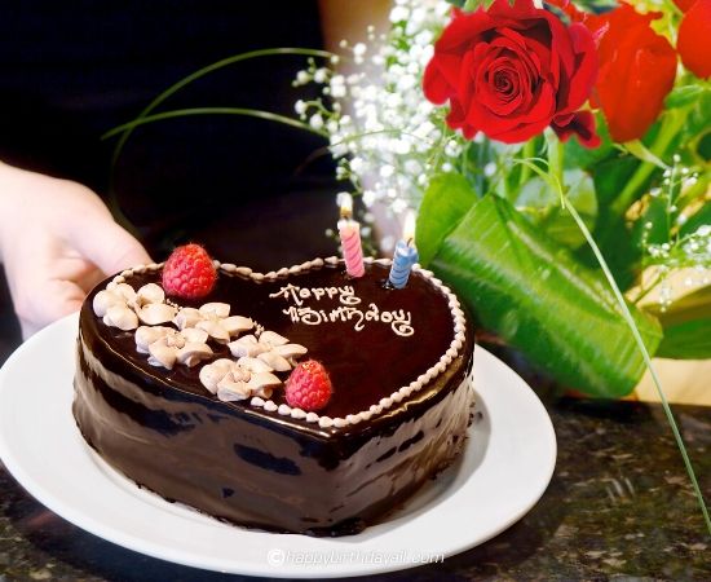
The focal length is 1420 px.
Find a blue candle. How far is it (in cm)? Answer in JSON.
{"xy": [402, 264], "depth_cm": 66.9}
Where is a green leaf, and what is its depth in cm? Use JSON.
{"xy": [543, 299], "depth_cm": 68.4}
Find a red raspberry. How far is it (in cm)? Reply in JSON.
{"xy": [189, 272], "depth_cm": 64.0}
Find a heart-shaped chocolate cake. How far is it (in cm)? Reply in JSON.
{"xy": [275, 389], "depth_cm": 59.4}
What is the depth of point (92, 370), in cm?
62.2
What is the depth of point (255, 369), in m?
0.597
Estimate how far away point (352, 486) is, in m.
0.593
